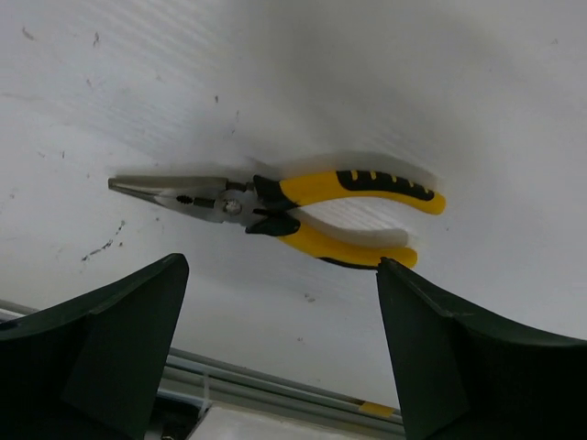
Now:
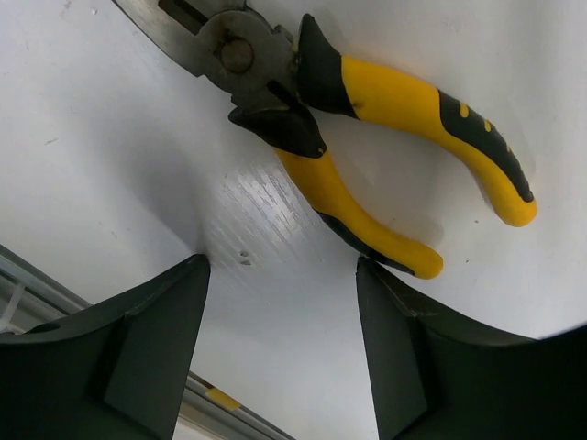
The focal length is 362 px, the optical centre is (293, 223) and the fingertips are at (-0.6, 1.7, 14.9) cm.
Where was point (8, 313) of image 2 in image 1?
[206, 394]
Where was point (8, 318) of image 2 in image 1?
[208, 396]
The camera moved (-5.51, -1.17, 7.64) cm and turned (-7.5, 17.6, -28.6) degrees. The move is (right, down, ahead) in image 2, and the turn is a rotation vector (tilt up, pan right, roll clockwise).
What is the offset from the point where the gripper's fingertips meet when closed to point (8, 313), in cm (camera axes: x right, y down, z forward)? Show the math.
Match in image 1: (206, 394)
Lens distortion: small
Corrected for the turn = (206, 394) rotated by (7.5, -17.6, 28.6) degrees = (13, 266)
Shift in y = 266 - 313 = -47 px
Pixels from centre = 266 - 223 = 43 px
Depth = (focal length * move down - pixels from centre * move ahead) / shift = (362 * (-1.17) - 43 * 7.64) / (-47) = (-423.54 - 328.52) / (-47) = -752.06 / (-47) = 16.0 cm
Right of the camera ≈ -12.8 cm
Down from the camera ≈ 4.1 cm
Offset = (right, down, depth) - fingertips = (-12.8, 4.1, 16.0) - (-0.6, 1.7, 14.9) = (-12.2, 2.4, 1.1) cm
Would closing now pinch that exact spot? no
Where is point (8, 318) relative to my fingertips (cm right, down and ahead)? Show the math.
Match in image 1: (208, 396)
Lens distortion: small
Corrected for the turn = (208, 396) rotated by (7.5, -17.6, 28.6) degrees = (15, 269)
Shift in y = 269 - 318 = -49 px
Pixels from centre = 269 - 223 = 46 px
Depth = (focal length * move down - pixels from centre * move ahead) / shift = (362 * (-1.17) - 46 * 7.64) / (-49) = (-423.54 - 351.44) / (-49) = -774.98 / (-49) = 15.8 cm
Right of the camera ≈ -12.6 cm
Down from the camera ≈ 4.2 cm
Offset = (right, down, depth) - fingertips = (-12.6, 4.2, 15.8) - (-0.6, 1.7, 14.9) = (-12.0, 2.5, 0.9) cm
Would closing now pinch that exact spot? no
